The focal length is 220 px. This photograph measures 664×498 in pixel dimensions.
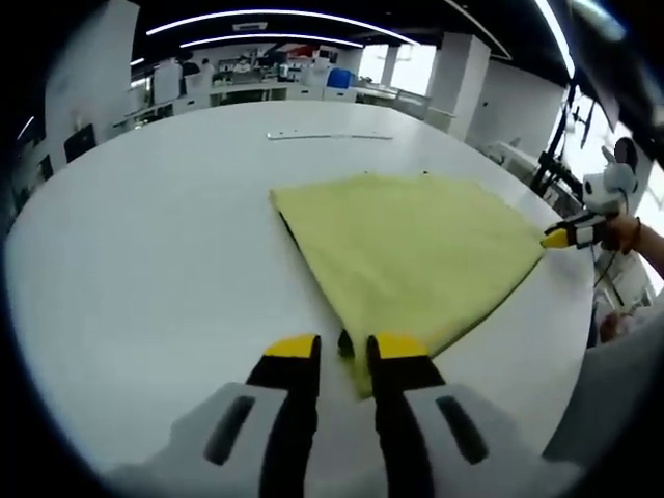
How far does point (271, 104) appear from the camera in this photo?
710 mm

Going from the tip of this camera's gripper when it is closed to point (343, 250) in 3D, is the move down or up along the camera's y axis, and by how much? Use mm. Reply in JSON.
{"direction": "up", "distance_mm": 46}

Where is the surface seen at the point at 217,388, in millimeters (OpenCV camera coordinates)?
(-72, 83, 91)

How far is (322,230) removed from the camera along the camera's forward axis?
193 millimetres

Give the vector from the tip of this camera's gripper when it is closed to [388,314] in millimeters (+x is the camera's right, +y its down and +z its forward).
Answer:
(33, -5, 12)

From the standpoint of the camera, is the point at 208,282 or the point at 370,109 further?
the point at 370,109

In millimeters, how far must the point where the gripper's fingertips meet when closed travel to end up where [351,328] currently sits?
8

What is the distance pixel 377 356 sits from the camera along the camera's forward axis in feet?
0.298

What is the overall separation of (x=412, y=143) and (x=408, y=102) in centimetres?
236.3

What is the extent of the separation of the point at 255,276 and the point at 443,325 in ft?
0.463

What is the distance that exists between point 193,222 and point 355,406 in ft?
0.697

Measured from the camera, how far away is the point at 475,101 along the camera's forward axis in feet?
10.287

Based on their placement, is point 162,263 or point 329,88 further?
point 329,88

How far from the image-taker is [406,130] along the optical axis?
0.615 meters

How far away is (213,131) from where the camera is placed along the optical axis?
0.417 m

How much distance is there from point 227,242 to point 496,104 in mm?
5531

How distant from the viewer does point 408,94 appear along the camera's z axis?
2.190 meters

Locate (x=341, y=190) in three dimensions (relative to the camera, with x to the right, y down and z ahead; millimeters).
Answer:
(0, -63, 248)

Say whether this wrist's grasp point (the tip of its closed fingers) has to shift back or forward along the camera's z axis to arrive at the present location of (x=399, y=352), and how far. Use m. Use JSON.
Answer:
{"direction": "back", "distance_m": 0.032}

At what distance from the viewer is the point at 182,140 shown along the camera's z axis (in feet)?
1.215

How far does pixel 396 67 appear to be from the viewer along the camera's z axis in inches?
176.65

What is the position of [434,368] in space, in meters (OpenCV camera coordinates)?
(0.039, 0.053, 0.076)

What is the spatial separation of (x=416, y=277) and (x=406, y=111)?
2.770 metres

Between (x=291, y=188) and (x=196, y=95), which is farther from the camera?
(x=196, y=95)

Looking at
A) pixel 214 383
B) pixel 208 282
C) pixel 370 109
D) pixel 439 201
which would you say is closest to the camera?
pixel 214 383

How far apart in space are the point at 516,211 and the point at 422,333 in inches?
13.30

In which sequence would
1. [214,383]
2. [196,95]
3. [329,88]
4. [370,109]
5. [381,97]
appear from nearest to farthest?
1. [214,383]
2. [370,109]
3. [196,95]
4. [329,88]
5. [381,97]
